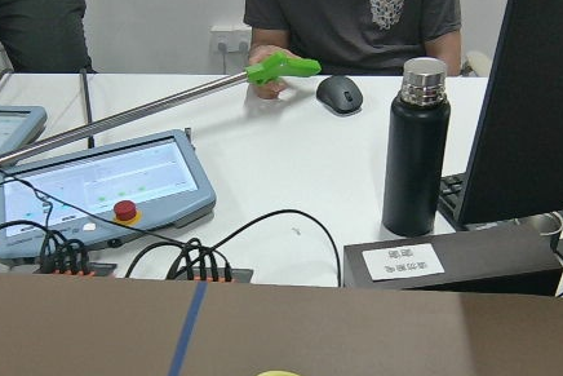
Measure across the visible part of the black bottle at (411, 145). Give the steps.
True size ≈ 6.7 cm
Edges: (388, 142), (443, 150)
Apparent size = √((443 - 388)² + (150 - 142)²) = 56 px
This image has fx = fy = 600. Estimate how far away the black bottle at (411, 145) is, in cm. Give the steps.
Depth = focal length × true size / apparent size = 600 × 6.7 / 56 = 71.8 cm
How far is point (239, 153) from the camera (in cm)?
96.4
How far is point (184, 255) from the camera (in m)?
0.650
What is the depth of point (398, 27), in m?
1.323
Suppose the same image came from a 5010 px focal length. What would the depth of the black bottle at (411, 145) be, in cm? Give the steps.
Depth = focal length × true size / apparent size = 5010 × 6.7 / 56 = 599.4 cm
